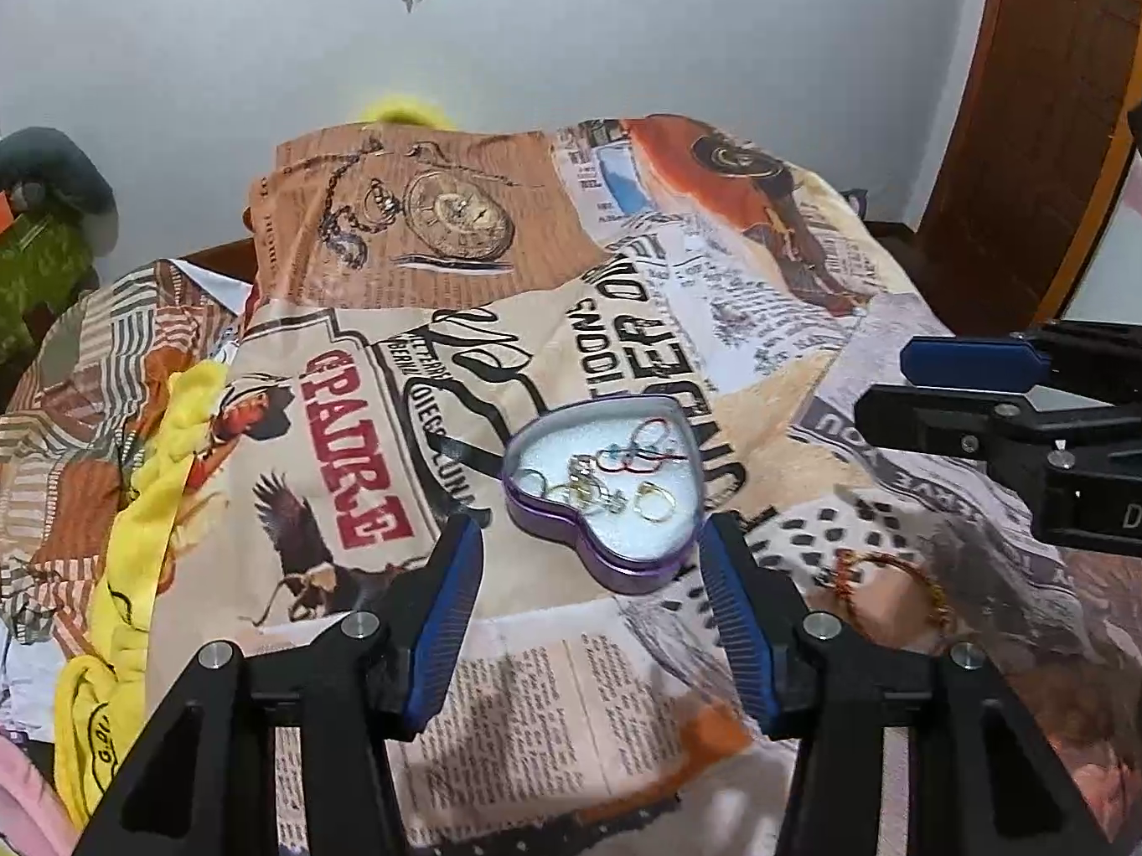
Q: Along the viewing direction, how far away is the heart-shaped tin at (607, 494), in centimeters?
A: 24.5 cm.
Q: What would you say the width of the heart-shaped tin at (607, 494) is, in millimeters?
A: 97 mm.
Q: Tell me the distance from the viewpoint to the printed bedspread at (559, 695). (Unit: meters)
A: 0.188 m.
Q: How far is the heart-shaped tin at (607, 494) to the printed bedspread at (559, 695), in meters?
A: 0.098 m.
